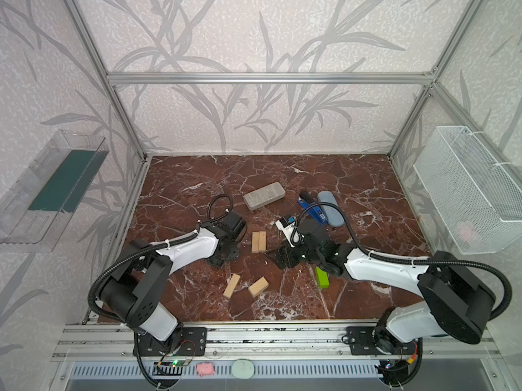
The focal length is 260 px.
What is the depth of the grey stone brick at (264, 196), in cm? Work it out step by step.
Edges: (245, 204), (283, 187)
Actual span ≈ 17.0 cm
Apparent span = sqrt((283 - 245)^2 + (204 - 187)^2) = 42 px
Depth = focal length * actual span / apparent span = 260 * 17.0 / 42 = 105.2 cm
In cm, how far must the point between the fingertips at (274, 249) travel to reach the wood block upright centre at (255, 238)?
11.4
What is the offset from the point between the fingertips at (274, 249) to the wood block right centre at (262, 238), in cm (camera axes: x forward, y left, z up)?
9.7, 3.8, 1.4
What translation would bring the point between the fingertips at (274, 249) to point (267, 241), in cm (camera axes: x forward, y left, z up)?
9.8, 1.8, 0.3
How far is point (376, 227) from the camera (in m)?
1.003
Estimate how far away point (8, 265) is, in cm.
61.0
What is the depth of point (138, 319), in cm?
45.2
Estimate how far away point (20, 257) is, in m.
0.644
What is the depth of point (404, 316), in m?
0.593
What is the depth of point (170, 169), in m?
1.190
